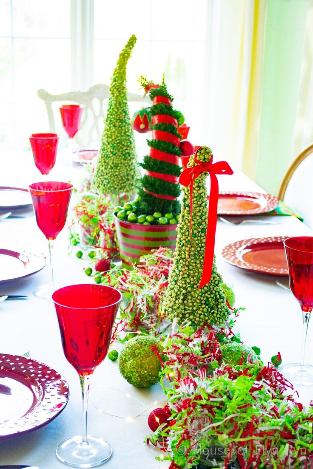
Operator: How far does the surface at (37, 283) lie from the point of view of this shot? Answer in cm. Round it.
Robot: 196 cm.
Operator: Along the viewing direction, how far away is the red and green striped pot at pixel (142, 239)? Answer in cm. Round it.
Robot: 193 cm.
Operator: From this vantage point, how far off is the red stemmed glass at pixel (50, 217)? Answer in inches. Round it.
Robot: 73 in.
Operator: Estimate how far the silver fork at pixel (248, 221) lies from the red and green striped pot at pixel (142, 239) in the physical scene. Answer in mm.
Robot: 637 mm.
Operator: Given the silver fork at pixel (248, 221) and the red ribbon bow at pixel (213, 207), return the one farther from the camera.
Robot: The silver fork.
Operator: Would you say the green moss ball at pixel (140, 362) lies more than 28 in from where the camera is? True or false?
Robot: True.
